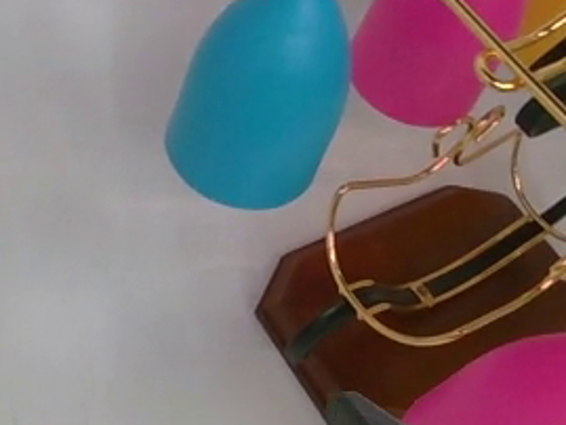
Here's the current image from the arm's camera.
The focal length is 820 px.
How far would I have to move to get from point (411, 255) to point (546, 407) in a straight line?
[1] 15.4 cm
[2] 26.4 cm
[2]
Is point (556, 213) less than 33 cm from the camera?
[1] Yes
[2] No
[2]
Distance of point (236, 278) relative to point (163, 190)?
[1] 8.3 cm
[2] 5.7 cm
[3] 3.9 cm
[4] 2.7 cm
[1]
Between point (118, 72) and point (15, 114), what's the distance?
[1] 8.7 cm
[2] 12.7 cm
[1]
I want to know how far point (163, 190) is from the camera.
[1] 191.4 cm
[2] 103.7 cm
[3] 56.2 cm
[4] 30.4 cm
[3]
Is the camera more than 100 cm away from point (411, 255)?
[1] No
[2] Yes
[1]
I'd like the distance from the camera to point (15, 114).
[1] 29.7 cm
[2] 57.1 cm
[2]
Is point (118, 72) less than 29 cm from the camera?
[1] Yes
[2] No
[2]
